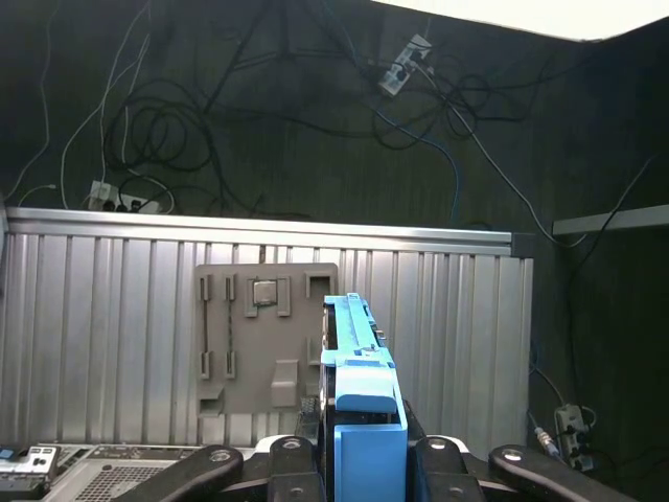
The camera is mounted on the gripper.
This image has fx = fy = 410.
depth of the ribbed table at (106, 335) about 59.3cm
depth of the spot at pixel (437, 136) about 147.9cm
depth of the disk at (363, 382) about 11.2cm
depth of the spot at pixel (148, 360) about 59.7cm
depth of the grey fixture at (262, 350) about 60.0cm
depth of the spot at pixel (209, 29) about 142.5cm
